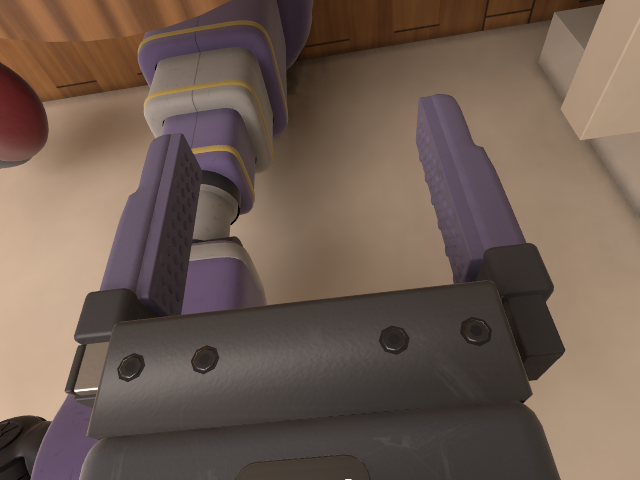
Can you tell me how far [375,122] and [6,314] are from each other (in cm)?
100.6

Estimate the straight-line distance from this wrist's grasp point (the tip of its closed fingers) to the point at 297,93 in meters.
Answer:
1.20

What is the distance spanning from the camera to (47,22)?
47.8cm

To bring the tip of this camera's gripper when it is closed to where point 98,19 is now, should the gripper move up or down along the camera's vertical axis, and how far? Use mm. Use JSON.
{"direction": "up", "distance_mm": 224}

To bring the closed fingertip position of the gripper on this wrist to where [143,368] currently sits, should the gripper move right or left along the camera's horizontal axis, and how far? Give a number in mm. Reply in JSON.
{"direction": "left", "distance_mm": 24}

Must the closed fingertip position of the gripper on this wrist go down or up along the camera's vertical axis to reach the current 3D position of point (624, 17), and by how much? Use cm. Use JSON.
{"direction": "up", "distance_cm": 18.0}

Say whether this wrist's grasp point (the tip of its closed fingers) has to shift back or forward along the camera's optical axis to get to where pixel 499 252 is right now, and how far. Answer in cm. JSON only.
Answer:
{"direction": "back", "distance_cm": 4.4}

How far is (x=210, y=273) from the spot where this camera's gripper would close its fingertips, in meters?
0.41

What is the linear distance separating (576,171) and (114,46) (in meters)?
1.34

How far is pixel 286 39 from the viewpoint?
1.08 meters

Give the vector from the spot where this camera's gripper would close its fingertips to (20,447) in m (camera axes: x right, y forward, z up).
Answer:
(-0.298, 0.291, -0.242)

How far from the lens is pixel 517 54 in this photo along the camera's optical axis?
121.1 centimetres

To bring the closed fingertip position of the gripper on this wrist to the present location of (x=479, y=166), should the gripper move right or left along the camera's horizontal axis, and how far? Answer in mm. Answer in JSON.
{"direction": "right", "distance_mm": 43}

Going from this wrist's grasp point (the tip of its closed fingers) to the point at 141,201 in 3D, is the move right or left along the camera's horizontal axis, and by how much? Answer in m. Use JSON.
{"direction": "left", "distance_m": 0.041}

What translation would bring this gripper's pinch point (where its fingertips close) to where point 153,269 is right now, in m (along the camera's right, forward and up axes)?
(-0.033, -0.032, -0.039)

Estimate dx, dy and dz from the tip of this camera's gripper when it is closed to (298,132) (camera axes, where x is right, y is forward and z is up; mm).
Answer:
(-54, 1019, 267)

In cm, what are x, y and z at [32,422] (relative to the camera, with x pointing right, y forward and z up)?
(-31.7, 45.4, -20.1)

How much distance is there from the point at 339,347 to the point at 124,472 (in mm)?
36

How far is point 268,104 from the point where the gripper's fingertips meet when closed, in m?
0.78

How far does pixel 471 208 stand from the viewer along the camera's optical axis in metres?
0.09
